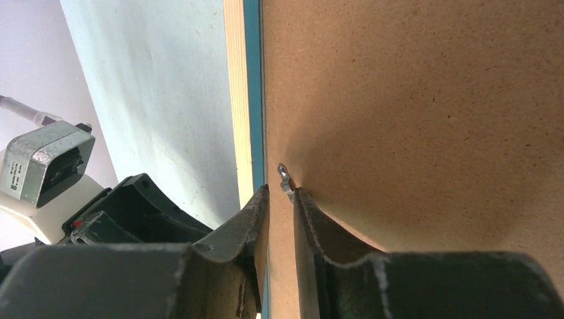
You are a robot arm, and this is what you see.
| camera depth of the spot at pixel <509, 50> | 7.4 cm |
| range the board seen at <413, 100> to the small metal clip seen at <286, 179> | 8.1 cm |
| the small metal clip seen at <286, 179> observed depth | 15.7 cm |
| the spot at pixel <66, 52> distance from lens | 51.0 cm |
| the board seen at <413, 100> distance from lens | 9.5 cm |
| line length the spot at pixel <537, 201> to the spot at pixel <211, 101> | 18.1 cm |
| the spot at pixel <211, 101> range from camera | 20.2 cm |
